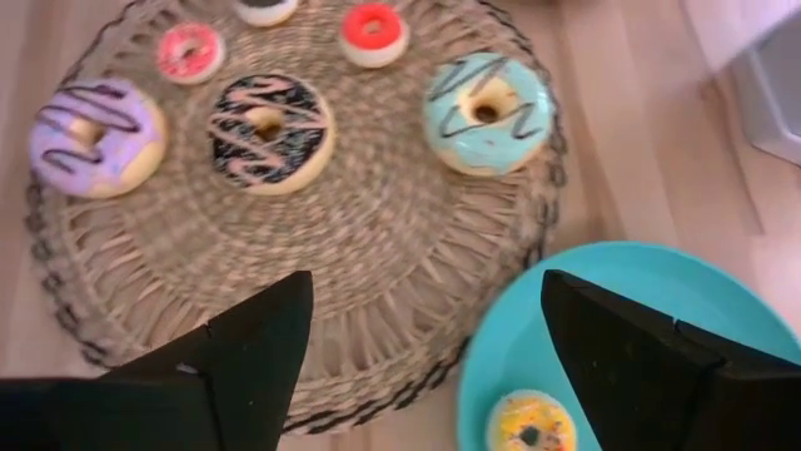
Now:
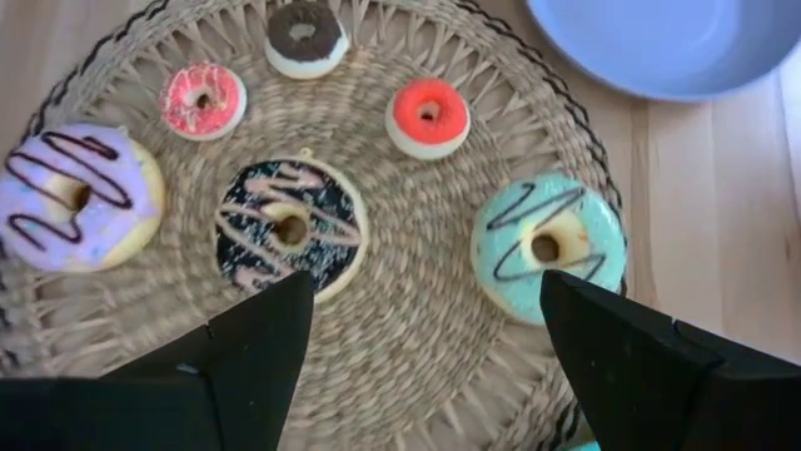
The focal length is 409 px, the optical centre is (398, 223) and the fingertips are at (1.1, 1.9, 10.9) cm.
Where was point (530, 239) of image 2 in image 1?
[469, 105]
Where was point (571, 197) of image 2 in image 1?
[496, 65]
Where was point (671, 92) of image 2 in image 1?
out of view
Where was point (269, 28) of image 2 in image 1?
out of view
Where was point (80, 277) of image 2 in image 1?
[104, 207]
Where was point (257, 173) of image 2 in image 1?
[237, 87]
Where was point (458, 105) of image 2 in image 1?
[393, 16]
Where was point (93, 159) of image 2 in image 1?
[105, 100]
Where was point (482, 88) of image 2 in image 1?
[417, 10]
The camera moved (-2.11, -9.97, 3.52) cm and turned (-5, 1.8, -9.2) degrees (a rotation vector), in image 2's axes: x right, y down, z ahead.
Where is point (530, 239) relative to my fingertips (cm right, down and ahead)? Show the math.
In image 1: (469, 105)
Lens distortion: small
Without the rotation = (469, 105) rotated by (5, -1.8, 9.2) degrees = (479, 79)
Shift in y = 79 - 239 = -160 px
Pixels from centre = 79 - 223 = -144 px
Depth = (focal length * move down - pixels from centre * move ahead) / shift = (409 * (-9.97) - (-144) * 3.52) / (-160) = (-4077.73 - (-506.88)) / (-160) = -3570.85 / (-160) = 22.3 cm
Right of the camera = (x - centre x) * depth / focal length = (530 - 398) * 22.3 / 409 = 7.2 cm
Down from the camera = (y - centre y) * depth / focal length = (239 - 223) * 22.3 / 409 = 0.9 cm
From the fingertips = (right, down, depth) - fingertips = (7.2, 0.9, 22.3) - (1.1, 1.9, 10.9) = (6.1, -1.0, 11.4) cm
Between the fingers? no
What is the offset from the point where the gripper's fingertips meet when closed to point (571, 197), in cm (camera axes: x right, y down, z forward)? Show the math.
In image 1: (496, 65)
Lens distortion: small
Without the rotation = (496, 65) rotated by (5, -1.8, 9.2) degrees = (513, 42)
Shift in y = 42 - 197 = -155 px
Pixels from centre = 42 - 223 = -181 px
Depth = (focal length * move down - pixels from centre * move ahead) / shift = (409 * (-9.97) - (-181) * 3.52) / (-155) = (-4077.73 - (-637.12)) / (-155) = -3440.61 / (-155) = 22.2 cm
Right of the camera = (x - centre x) * depth / focal length = (571 - 398) * 22.2 / 409 = 9.4 cm
Down from the camera = (y - centre y) * depth / focal length = (197 - 223) * 22.2 / 409 = -1.4 cm
From the fingertips = (right, down, depth) - fingertips = (9.4, -1.4, 22.2) - (1.1, 1.9, 10.9) = (8.3, -3.3, 11.3) cm
Between the fingers? no
